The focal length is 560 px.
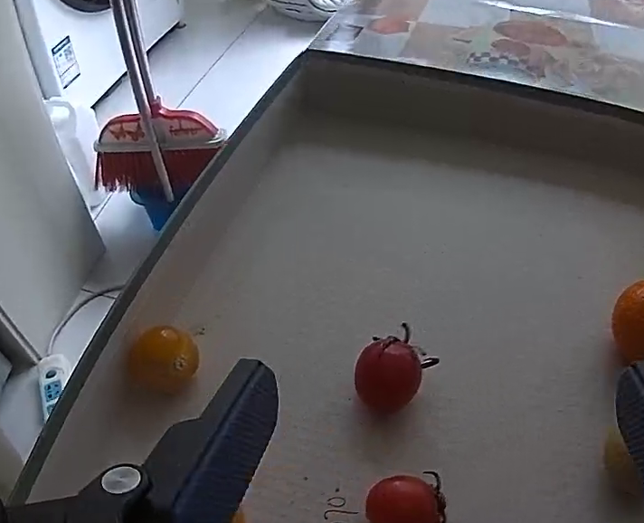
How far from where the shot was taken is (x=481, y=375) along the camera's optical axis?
191mm

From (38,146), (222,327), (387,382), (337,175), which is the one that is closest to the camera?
(387,382)

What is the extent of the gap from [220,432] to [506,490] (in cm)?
11.1

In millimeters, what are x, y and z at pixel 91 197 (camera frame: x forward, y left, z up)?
(1035, 460, 115)

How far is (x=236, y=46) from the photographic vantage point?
1.485 m

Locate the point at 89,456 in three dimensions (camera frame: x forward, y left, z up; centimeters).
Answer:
(16.9, 8.0, -6.5)

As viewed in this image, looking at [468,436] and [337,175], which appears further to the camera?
[337,175]

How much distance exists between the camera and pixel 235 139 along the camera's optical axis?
240 millimetres

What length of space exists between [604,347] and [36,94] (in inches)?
32.70

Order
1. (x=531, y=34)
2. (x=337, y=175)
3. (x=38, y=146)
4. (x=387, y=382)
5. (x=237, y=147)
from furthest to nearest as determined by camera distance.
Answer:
(x=38, y=146)
(x=531, y=34)
(x=337, y=175)
(x=237, y=147)
(x=387, y=382)

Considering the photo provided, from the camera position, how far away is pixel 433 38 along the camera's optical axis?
14.10 inches

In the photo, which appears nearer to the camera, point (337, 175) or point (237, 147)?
point (237, 147)

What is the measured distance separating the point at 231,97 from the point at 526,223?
119.4cm

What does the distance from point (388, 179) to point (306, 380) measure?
0.363 ft

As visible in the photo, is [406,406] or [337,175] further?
[337,175]

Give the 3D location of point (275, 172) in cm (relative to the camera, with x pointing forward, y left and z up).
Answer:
(26.9, 2.3, 4.3)

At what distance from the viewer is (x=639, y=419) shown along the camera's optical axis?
91 mm

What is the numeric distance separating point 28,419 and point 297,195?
0.767 m

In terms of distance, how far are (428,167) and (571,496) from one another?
16.6cm

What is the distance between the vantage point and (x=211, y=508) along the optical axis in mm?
83

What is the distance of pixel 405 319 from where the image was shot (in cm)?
20.9

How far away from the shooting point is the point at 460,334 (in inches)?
7.99

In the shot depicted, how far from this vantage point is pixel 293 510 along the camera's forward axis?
16.5cm
